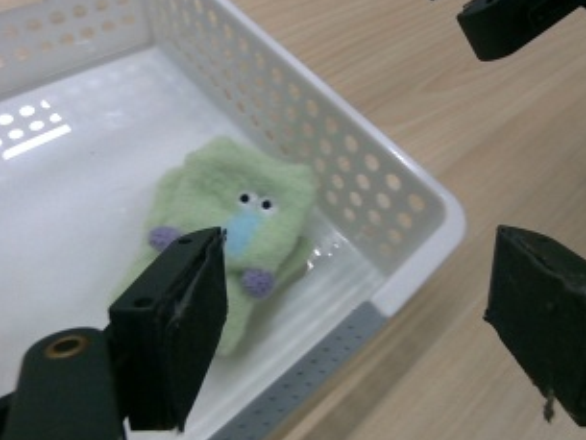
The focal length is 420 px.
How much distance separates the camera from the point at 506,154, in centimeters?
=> Around 31.1 centimeters.
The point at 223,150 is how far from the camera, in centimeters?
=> I'd estimate 22.9 centimeters.
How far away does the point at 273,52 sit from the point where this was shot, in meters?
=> Approximately 0.227 meters.
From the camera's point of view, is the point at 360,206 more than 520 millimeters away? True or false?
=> False
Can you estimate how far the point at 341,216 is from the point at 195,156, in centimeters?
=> About 9.2 centimeters.
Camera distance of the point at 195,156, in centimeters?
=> 22.3 centimeters from the camera.
